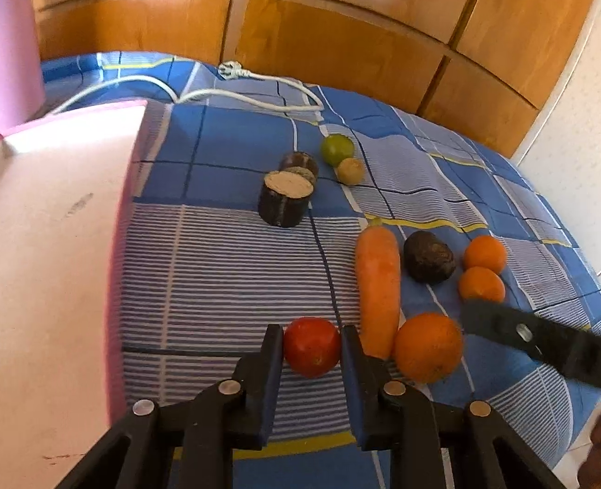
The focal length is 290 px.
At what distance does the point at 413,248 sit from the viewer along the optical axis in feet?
0.618

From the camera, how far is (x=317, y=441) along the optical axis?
10.3 centimetres

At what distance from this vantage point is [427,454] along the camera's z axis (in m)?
0.047

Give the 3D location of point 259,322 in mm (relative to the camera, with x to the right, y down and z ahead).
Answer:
(-21, 39, 138)

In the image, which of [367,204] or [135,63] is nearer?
[367,204]

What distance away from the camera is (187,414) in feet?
0.202

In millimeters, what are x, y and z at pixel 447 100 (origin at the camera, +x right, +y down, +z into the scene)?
(298, -300, 475)

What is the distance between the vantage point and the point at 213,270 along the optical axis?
0.498ft

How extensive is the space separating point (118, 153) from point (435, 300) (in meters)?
0.270

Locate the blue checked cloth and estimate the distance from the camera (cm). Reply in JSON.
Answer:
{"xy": [229, 269], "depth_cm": 15.5}

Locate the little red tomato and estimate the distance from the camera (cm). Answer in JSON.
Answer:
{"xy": [313, 346], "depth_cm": 10.7}

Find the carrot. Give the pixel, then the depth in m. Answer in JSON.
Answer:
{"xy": [377, 287], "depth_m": 0.149}

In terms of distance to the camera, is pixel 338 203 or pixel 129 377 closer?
pixel 129 377

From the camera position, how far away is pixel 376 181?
0.267 meters

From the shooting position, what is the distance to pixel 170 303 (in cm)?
13.1

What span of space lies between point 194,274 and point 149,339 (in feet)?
0.144

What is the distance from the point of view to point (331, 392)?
12.1 centimetres

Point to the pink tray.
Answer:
(25, 269)

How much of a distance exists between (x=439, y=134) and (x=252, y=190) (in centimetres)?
40.6

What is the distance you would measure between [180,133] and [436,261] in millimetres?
238

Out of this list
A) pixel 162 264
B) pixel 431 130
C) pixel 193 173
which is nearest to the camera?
pixel 162 264
